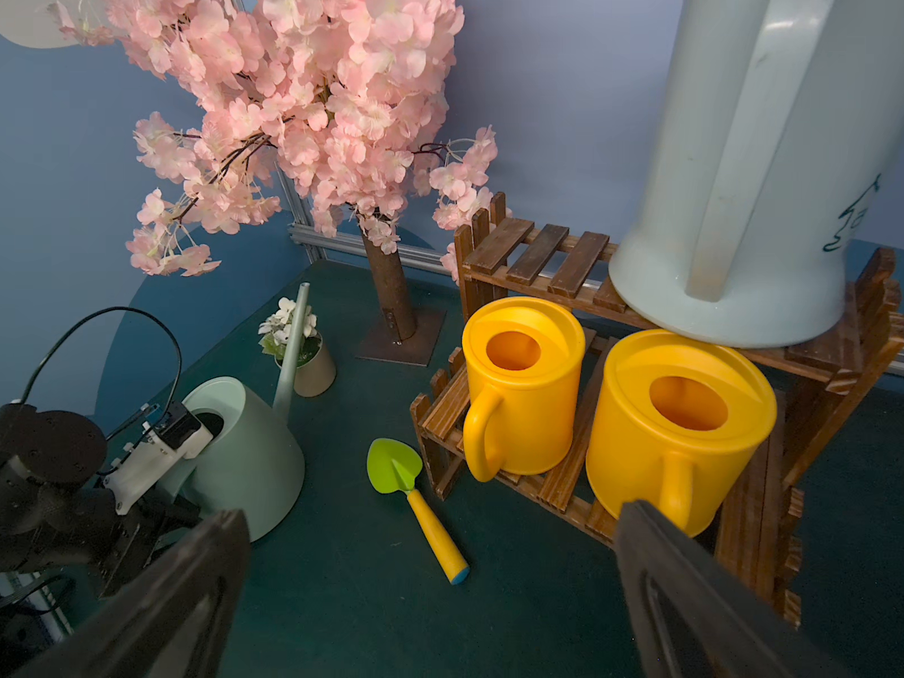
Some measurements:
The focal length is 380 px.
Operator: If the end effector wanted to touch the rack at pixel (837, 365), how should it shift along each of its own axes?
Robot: Move 10.4 inches to the right, 1.6 inches down and 5.5 inches forward.
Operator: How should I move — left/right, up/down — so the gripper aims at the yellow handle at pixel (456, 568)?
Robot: 1.8 inches to the right and 12.7 inches down.
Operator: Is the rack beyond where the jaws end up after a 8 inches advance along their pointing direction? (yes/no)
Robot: no
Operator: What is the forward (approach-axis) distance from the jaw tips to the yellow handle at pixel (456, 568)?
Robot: It's 7.8 inches.
